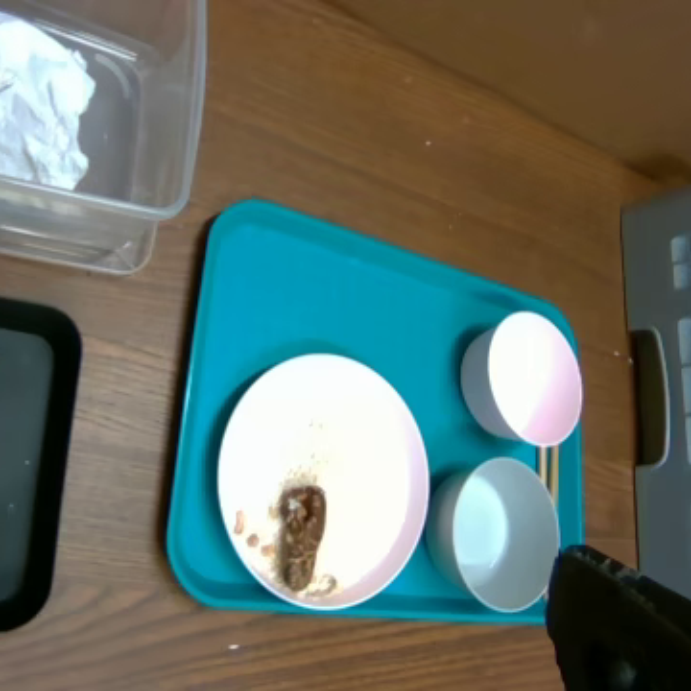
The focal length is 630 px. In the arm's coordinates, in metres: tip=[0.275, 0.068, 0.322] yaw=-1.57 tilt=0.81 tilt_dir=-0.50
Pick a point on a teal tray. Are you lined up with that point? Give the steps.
Teal tray: at (313, 288)
Where the gripper would land if it went straight down: (10, 511)
Gap right in the image ≈ 0.221 m
Gap up in the image ≈ 0.178 m
Image right, in the arm's axes = (cos(yaw), sin(yaw)) = (cos(-1.57), sin(-1.57)) = (0.001, -1.000)
Image up, in the arm's axes = (-sin(yaw), cos(yaw)) = (1.000, 0.001)
Move = gap right × image right + gap up × image up = 0.221 × (0.001, -1.000) + 0.178 × (1.000, 0.001) = (0.178, -0.221) m
Target = tip + move = (0.275, 0.068) + (0.178, -0.221) = (0.453, -0.153) m
Length of the move = √(0.178² + (-0.221)²) = 0.284 m
Lined up (within 0.02 m)? 0.284 ≥ 0.02, so no
